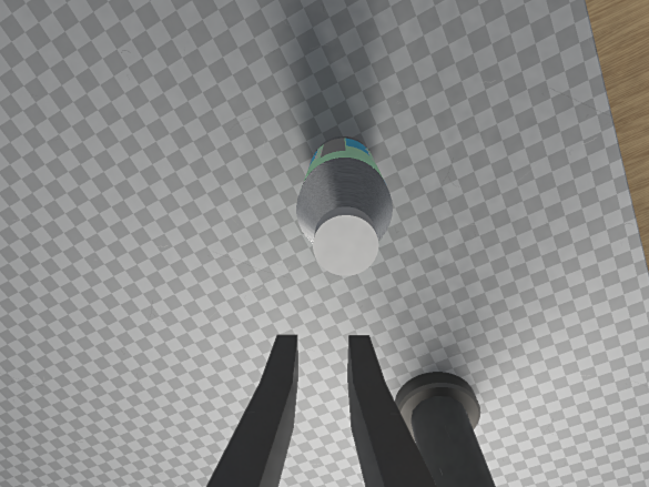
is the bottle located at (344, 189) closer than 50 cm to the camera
Yep

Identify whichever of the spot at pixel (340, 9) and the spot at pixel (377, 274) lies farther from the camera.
The spot at pixel (377, 274)

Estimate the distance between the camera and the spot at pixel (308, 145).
34.0 cm

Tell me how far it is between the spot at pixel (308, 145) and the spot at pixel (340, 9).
10.5 cm

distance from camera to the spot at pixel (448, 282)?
38.4 cm

